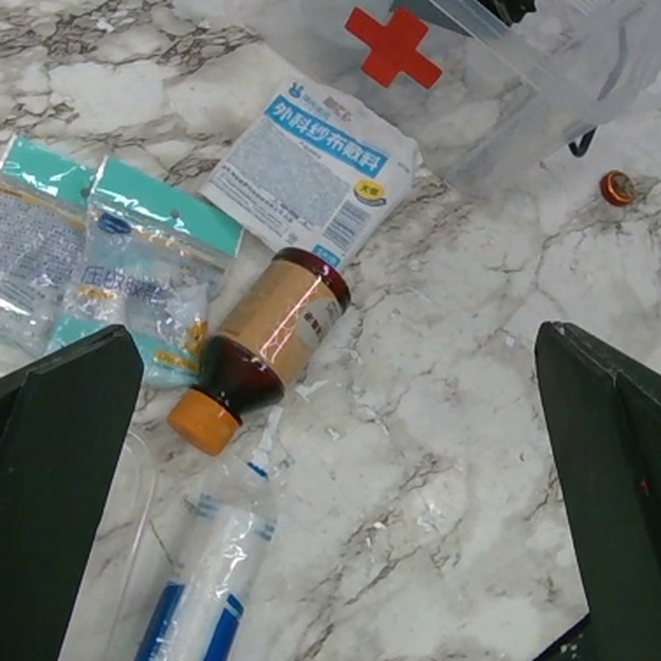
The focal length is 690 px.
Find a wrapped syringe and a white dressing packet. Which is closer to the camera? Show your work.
Wrapped syringe: at (197, 586), depth ≈ 27.6 cm
White dressing packet: at (311, 169), depth ≈ 37.4 cm
Comparison: 27.6 < 37.4
Answer: wrapped syringe
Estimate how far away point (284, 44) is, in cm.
41.0
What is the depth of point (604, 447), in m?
0.109
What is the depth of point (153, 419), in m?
0.316
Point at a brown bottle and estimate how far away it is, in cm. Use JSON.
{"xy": [267, 341], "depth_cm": 30.4}
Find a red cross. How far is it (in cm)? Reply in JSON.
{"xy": [393, 48], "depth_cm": 36.4}
